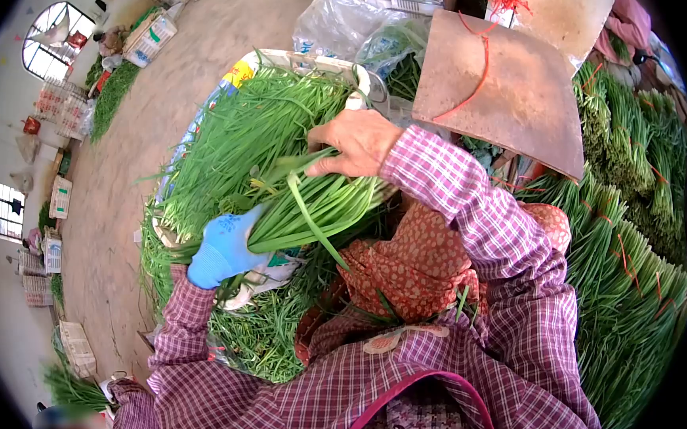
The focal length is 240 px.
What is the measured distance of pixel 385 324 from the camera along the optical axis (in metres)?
0.389

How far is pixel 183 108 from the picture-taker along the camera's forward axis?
1142mm

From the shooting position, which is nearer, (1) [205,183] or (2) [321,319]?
(2) [321,319]

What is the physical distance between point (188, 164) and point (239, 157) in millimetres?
220

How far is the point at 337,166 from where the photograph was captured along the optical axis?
259 millimetres

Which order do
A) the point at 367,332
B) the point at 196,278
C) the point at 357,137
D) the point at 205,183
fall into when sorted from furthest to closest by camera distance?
the point at 205,183 > the point at 367,332 > the point at 196,278 > the point at 357,137

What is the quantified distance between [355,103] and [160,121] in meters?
1.494

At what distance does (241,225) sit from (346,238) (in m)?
0.454

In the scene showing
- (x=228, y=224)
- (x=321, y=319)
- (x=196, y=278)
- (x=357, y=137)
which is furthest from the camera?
(x=321, y=319)

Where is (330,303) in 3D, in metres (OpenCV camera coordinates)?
(-0.026, 0.199, 0.516)

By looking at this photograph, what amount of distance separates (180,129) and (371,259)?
1.358 m

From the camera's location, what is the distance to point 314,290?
71.2 centimetres

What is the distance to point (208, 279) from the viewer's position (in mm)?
263

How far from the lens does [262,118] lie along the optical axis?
22.73 inches

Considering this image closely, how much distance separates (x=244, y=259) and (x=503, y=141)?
495mm

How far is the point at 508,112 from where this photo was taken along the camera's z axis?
387 millimetres

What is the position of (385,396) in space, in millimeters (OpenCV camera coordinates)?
(36, 148, 156)

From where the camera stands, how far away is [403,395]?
0.652 ft

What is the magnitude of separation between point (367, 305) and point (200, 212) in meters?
0.497

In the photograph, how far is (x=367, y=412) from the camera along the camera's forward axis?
14.9cm

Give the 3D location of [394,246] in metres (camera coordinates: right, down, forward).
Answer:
(0.097, 0.061, 0.454)

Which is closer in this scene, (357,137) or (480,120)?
(357,137)

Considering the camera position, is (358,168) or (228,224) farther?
(228,224)
